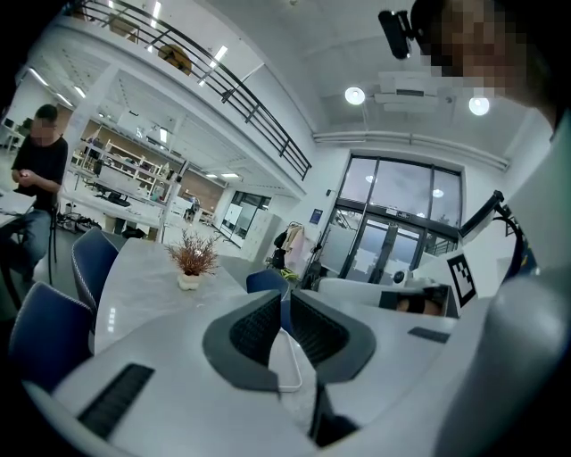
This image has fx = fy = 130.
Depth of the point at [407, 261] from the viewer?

roughly 2.54m

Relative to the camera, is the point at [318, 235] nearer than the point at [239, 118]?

no

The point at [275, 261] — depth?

roughly 3.64m

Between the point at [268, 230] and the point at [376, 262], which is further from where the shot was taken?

the point at [268, 230]

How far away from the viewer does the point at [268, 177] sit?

roughly 3.96m

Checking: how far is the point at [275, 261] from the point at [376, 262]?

roughly 2.67m

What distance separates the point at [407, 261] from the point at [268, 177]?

roughly 4.41m

